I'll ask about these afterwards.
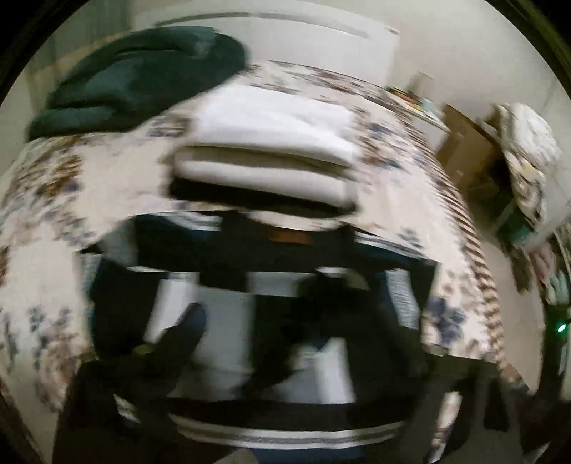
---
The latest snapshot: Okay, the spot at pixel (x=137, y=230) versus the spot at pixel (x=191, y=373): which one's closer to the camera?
The spot at pixel (x=191, y=373)
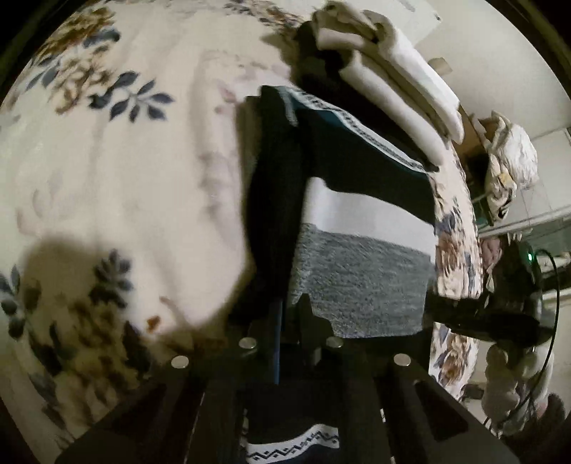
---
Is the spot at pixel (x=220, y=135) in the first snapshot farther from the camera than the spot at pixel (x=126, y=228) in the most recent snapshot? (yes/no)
Yes
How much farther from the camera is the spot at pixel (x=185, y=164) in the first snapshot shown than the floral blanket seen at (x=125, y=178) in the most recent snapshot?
0.147 metres
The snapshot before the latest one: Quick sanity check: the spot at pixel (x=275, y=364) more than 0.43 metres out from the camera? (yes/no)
No
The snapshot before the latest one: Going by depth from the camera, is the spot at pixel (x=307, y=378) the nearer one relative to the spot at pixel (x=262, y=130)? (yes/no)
Yes
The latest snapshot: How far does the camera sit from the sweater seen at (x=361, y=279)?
0.145 metres
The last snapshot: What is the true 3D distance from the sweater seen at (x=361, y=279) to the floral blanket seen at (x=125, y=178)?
0.172 metres
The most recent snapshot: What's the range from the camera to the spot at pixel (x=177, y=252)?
0.117 metres
